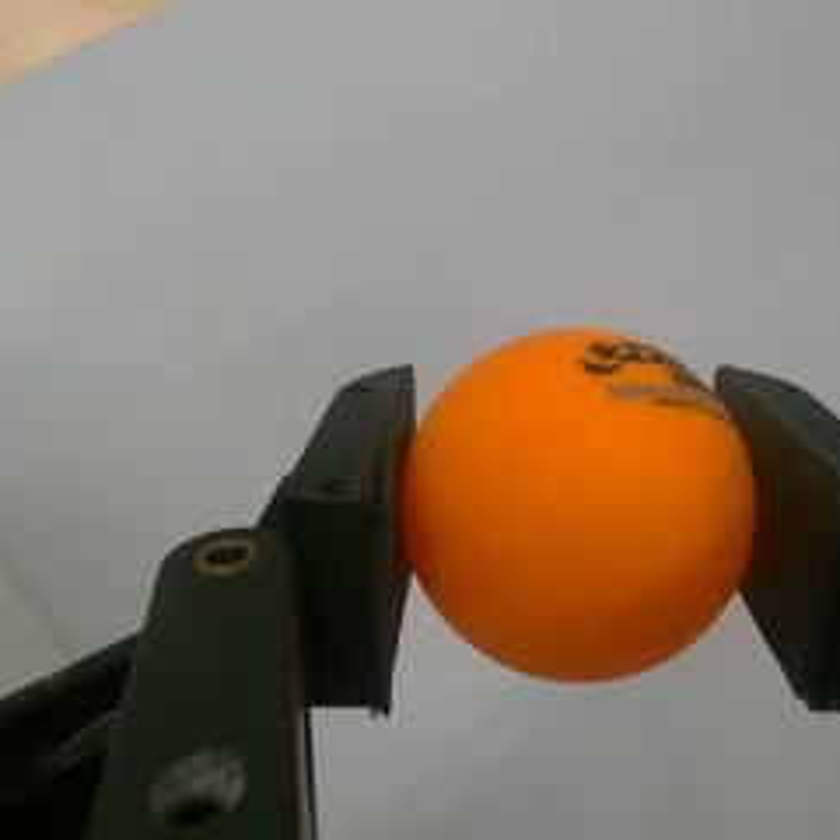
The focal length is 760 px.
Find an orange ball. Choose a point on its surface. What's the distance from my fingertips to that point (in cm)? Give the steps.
Where the fingertips would meet: at (554, 433), depth ≈ 11.2 cm
Orange ball: at (575, 498), depth ≈ 8.0 cm
Forward = object depth - fingertip depth = 8.0 - 11.2 = -3.2 cm
Right of the fingertips ≈ -0.1 cm
Down from the fingertips ≈ 0.6 cm
Total distance = sqrt(forward^2 + right^2 + down^2) = sqrt((-3.2)^2 + (-0.1)^2 + 0.6^2) = 3.3 cm
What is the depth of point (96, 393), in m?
0.243
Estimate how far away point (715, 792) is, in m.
0.210
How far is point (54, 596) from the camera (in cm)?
21.6
